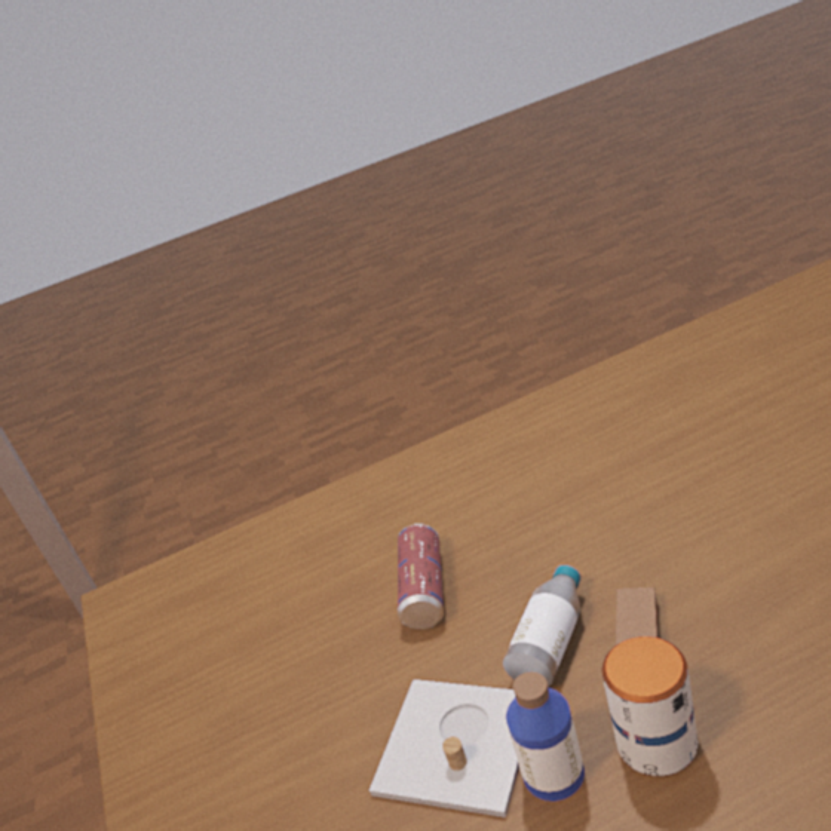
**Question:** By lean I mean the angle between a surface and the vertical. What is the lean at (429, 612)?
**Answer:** about 0 degrees

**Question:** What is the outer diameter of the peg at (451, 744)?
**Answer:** about 2 cm

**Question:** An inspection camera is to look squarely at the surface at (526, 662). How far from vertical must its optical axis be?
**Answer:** about 89 degrees

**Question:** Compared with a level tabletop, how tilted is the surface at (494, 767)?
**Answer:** about 0 degrees

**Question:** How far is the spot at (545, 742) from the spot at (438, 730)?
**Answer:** about 16 cm

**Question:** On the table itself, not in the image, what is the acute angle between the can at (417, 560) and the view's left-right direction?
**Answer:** about 89 degrees

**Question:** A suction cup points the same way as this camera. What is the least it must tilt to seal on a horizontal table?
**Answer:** about 58 degrees

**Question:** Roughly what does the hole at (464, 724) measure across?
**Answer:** about 5 cm

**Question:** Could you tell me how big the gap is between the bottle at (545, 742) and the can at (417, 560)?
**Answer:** about 20 cm

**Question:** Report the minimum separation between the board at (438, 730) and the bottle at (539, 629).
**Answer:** about 1 cm

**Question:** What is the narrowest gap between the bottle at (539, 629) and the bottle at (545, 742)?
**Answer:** about 6 cm

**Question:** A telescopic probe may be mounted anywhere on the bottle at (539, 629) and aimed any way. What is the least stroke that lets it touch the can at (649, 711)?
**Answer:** about 8 cm

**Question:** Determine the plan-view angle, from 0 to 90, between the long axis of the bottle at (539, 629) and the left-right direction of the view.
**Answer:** about 65 degrees

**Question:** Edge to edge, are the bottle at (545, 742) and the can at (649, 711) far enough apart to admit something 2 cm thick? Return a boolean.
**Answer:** true

